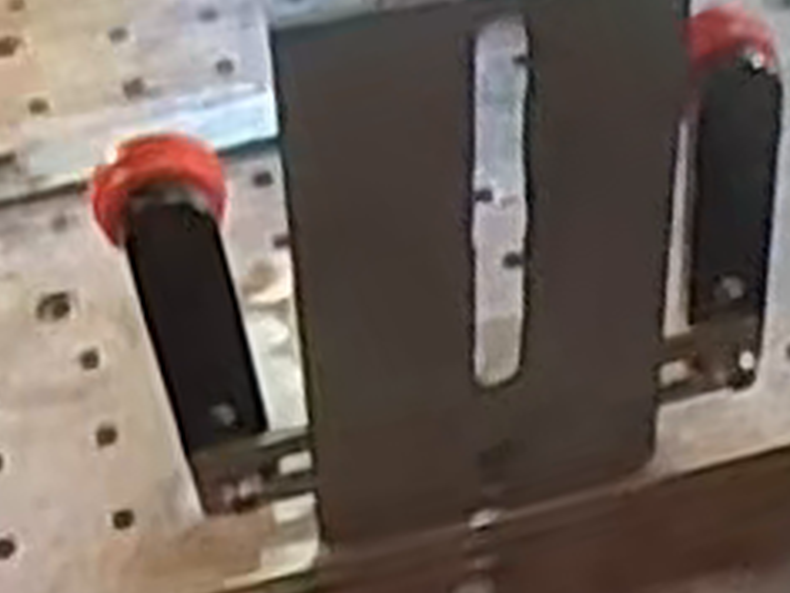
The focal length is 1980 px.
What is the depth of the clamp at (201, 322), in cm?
37.9
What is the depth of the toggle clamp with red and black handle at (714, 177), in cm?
39.3
